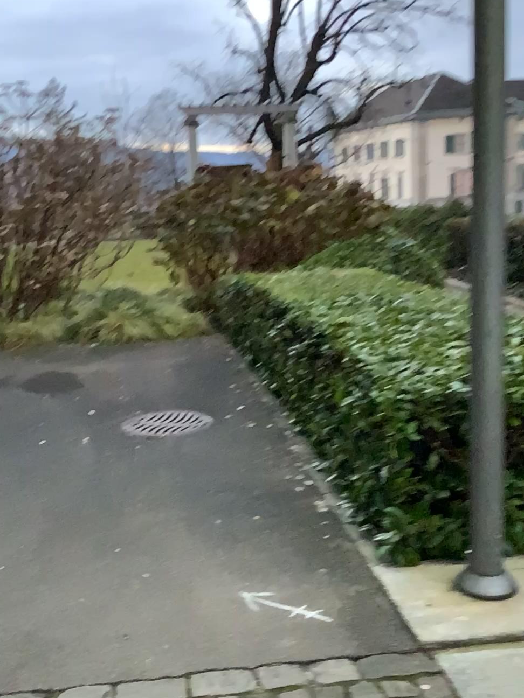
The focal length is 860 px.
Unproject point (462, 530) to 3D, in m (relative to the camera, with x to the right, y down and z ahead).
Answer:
(0.79, 0.71, 3.41)

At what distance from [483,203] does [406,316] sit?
186 centimetres

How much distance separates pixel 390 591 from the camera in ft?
10.4

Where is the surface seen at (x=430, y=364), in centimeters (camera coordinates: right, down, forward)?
(74, 7, 382)

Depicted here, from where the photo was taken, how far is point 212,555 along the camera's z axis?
3539 millimetres

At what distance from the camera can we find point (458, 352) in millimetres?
3894

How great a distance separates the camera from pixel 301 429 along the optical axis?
4882mm

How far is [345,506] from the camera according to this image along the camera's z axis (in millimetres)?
3963

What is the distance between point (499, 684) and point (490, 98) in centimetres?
179

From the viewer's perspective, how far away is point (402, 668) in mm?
2704

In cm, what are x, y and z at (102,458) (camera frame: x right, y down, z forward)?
(-91, 63, 489)

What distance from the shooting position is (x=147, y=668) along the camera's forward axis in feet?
8.90

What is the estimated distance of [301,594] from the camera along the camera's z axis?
125 inches

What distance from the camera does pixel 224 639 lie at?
2874mm
